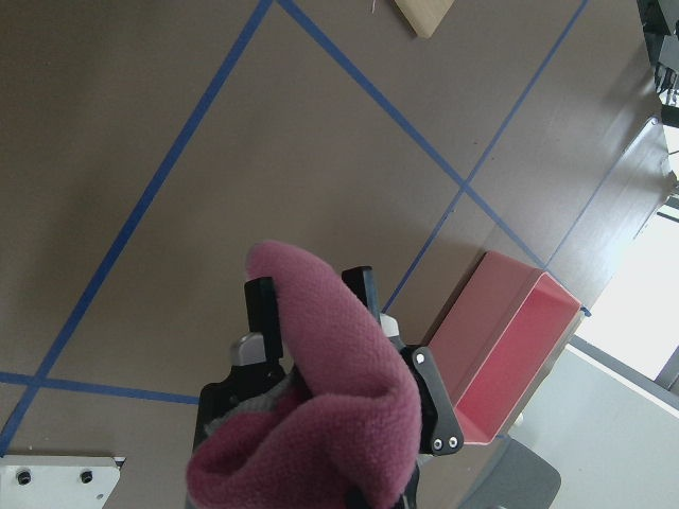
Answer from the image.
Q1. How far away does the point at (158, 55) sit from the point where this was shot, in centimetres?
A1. 37.5 centimetres.

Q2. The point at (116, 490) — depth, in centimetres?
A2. 54.4 centimetres.

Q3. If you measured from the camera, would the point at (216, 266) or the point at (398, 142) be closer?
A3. The point at (216, 266).

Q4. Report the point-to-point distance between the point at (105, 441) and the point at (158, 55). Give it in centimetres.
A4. 38.2 centimetres.

